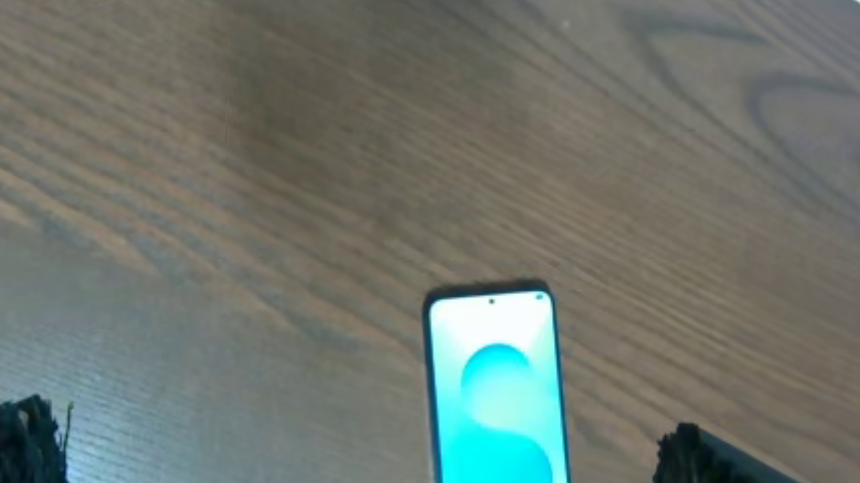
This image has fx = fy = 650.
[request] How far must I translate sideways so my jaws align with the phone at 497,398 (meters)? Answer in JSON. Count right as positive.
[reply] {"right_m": 0.075}
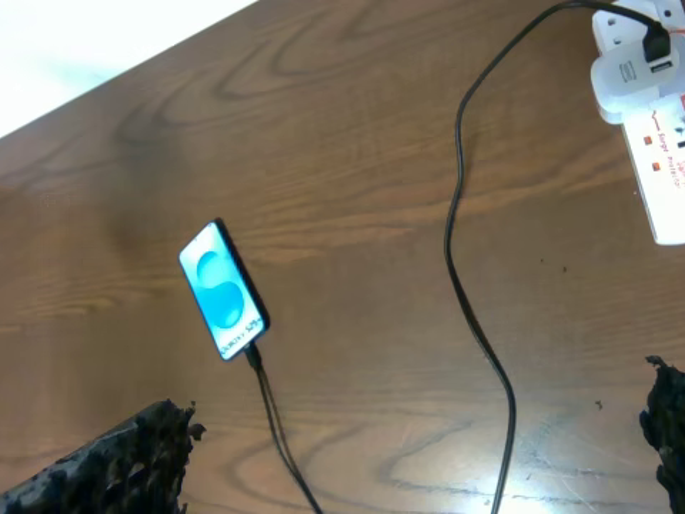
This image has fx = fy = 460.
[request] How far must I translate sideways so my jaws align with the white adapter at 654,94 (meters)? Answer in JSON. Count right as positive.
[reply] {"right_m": 0.185}
